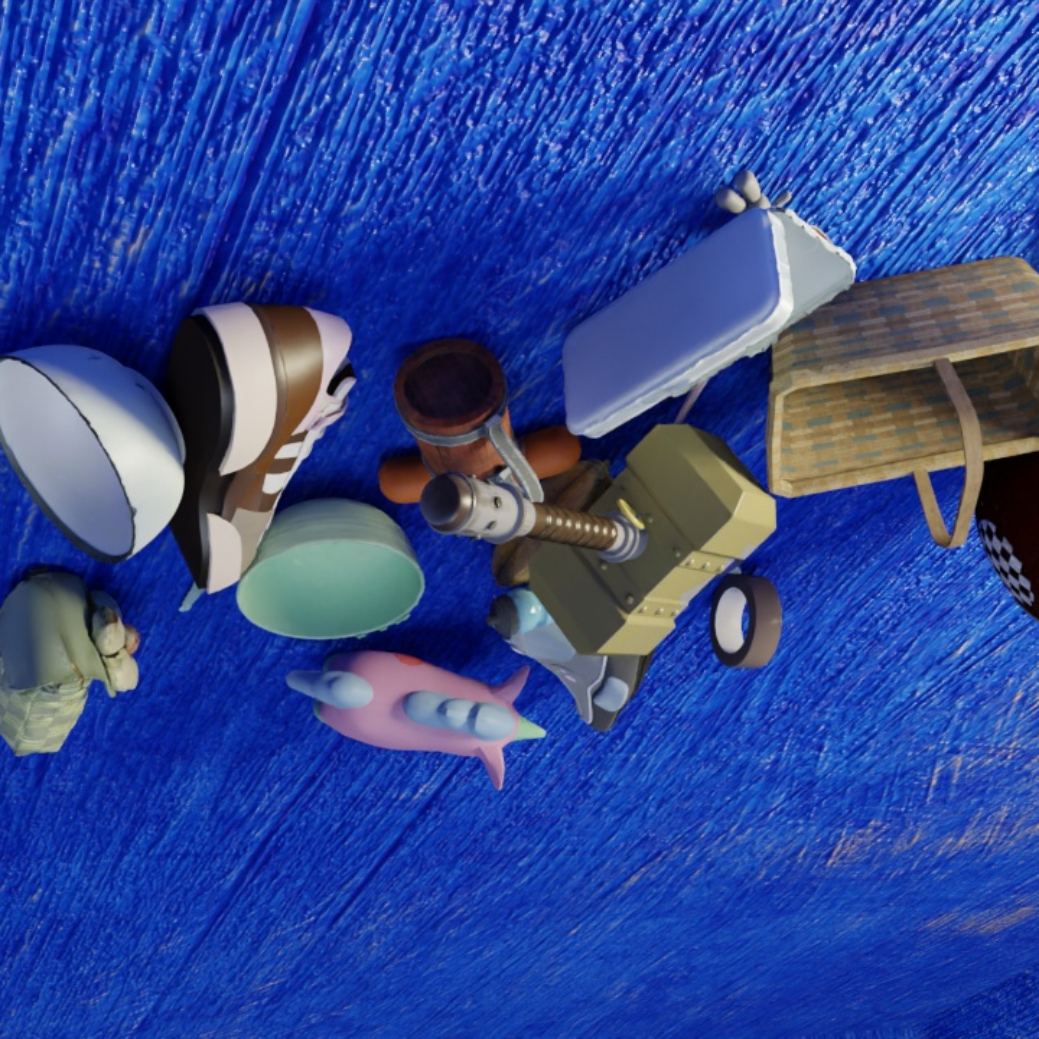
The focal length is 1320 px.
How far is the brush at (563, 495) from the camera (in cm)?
114.7
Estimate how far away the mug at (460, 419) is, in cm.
99.0
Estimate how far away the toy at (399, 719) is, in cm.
127.9
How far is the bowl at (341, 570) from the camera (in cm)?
110.3
